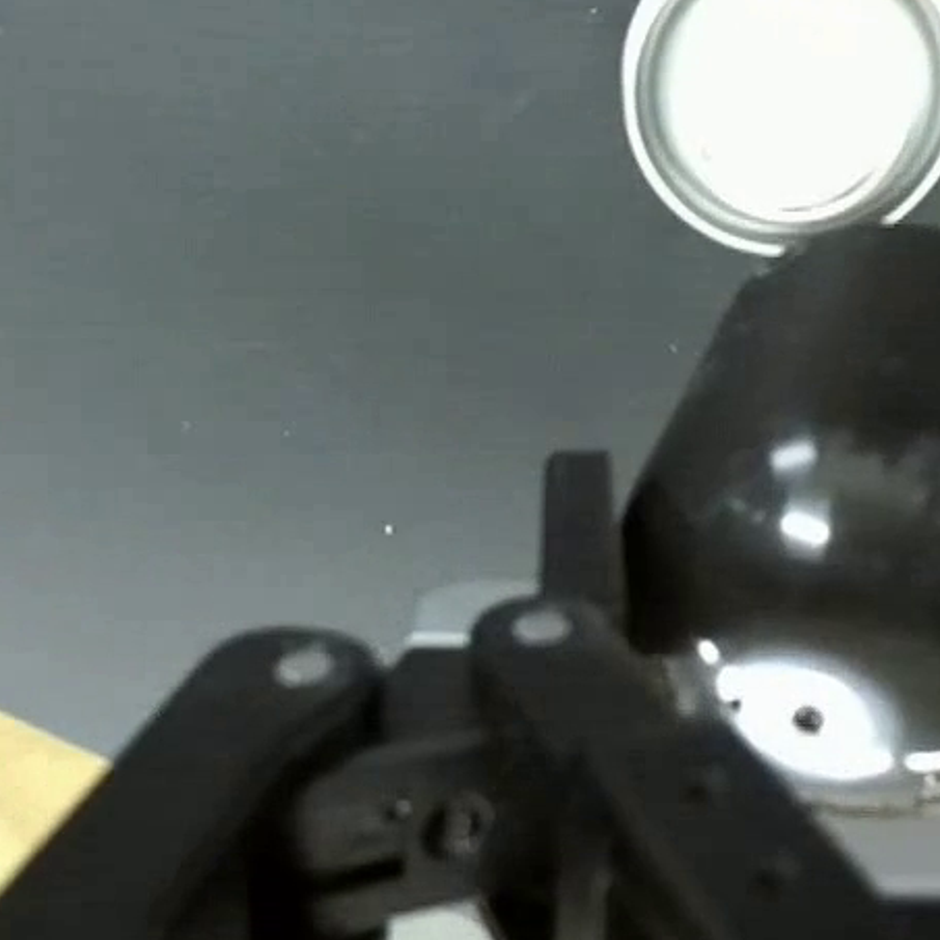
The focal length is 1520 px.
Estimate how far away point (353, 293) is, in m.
0.415
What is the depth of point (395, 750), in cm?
11.4
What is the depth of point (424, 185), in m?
0.399
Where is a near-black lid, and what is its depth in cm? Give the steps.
Pixel: (880, 341)
Edge pixels: (842, 814), (868, 225)
Span in pixels = sqrt((868 - 842)**2 + (814 - 225)**2) = 590 px
True span ~ 6.5 cm
Distance from the camera = focal length * true span / span in pixels = 1520 * 6.5 / 590 = 16.7 cm
